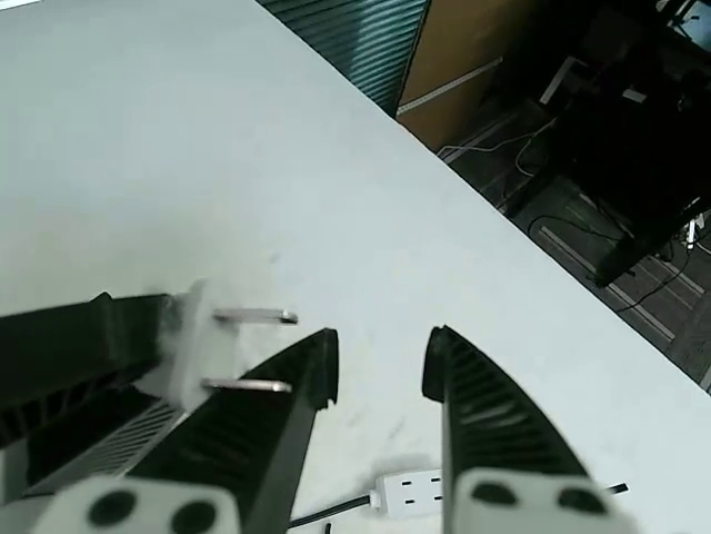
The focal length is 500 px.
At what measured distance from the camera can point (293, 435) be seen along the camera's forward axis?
0.101 meters

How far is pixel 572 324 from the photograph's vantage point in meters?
0.472

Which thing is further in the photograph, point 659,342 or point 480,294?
point 659,342

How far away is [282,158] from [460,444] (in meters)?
0.439

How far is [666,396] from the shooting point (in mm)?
455

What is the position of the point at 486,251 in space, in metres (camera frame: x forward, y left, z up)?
(0.491, -0.118, 0.015)

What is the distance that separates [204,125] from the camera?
492mm

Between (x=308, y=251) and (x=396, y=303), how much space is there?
0.090m

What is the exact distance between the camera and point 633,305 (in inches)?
55.89

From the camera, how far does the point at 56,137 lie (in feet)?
1.466

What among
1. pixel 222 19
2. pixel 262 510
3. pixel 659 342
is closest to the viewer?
pixel 262 510

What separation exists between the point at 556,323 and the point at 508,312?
0.156ft

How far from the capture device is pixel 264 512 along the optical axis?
3.26 inches

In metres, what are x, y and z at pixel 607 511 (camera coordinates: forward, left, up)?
(0.071, -0.034, -0.034)

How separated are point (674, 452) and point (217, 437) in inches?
18.33

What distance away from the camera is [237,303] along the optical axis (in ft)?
1.337

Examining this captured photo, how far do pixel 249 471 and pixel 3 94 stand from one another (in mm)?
526

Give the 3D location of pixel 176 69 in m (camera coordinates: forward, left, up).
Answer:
(0.520, 0.196, 0.204)

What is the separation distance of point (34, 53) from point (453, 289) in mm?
467

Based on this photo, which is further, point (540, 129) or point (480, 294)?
point (540, 129)

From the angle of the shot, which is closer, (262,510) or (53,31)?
(262,510)

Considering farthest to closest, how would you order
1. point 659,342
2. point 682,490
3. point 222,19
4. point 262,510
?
point 659,342, point 222,19, point 682,490, point 262,510

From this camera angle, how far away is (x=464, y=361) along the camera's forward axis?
0.377 feet
